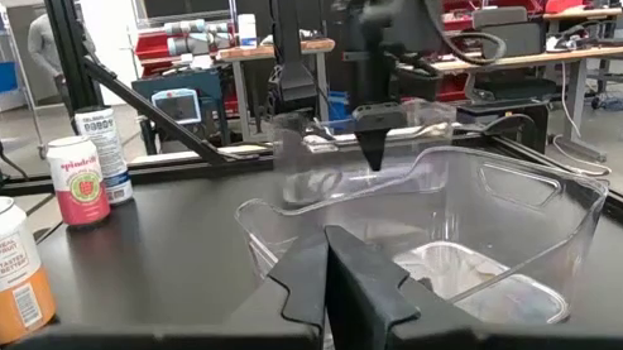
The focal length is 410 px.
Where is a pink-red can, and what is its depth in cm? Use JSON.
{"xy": [76, 173], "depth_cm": 58.1}
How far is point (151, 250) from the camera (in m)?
0.521
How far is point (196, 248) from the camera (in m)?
0.515
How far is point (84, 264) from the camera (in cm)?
50.4
